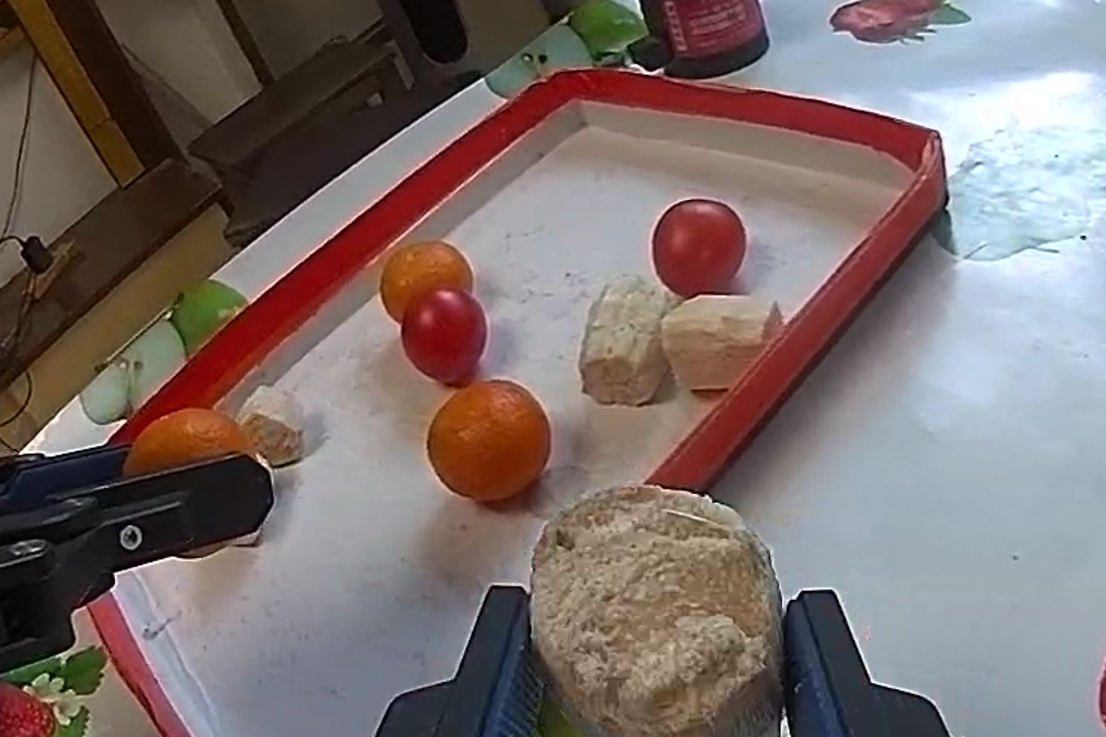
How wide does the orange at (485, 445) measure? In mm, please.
Maybe 36 mm.

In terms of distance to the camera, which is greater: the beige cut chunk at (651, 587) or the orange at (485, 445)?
The orange.

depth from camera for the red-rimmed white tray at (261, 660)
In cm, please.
Roughly 25.3 cm from the viewpoint.

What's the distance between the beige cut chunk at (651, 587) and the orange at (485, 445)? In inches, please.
About 6.0 in, straight-line.

